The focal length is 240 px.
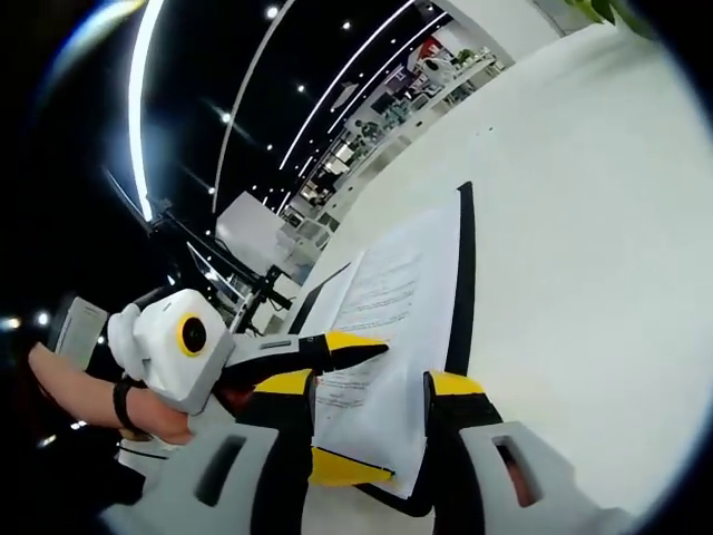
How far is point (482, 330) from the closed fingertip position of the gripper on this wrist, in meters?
0.073

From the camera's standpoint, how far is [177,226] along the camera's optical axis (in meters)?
0.635

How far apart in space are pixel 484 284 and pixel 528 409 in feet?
0.307

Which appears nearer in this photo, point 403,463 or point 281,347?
point 403,463

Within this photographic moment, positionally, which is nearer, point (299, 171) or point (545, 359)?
point (545, 359)

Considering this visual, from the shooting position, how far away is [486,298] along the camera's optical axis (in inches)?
5.61

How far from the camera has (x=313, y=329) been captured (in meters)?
0.378

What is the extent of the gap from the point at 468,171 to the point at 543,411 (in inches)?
11.83

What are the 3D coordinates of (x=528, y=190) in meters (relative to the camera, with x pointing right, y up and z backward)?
(0.141, 0.072, -0.160)

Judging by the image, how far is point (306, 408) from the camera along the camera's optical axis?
6.9 centimetres

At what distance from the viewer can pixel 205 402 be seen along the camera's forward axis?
11.2 cm

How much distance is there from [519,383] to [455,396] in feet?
0.132

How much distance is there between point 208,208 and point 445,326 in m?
5.044

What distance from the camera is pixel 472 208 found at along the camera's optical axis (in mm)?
218

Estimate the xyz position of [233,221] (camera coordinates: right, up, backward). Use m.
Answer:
(-2.723, 1.067, -4.237)

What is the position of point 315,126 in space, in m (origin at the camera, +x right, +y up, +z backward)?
(-1.244, 3.664, -4.992)

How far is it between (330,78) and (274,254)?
406.8 centimetres

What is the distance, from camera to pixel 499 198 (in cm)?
18.9

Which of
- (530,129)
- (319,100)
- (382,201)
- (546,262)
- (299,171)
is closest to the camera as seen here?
(546,262)

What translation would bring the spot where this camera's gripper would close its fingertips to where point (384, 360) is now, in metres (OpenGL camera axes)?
(0.011, -0.007, -0.051)

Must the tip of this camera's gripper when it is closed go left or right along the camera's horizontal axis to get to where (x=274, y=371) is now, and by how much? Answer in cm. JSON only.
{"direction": "left", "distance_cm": 7.7}

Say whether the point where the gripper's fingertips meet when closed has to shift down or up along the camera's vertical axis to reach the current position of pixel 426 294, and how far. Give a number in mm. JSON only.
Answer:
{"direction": "up", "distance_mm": 44}

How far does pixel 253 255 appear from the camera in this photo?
434.3 centimetres

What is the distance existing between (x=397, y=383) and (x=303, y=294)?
1.872ft

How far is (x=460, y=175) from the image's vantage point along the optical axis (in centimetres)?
29.3

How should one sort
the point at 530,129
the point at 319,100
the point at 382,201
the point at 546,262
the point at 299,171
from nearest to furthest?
the point at 546,262 < the point at 530,129 < the point at 382,201 < the point at 319,100 < the point at 299,171

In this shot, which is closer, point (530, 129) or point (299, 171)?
point (530, 129)
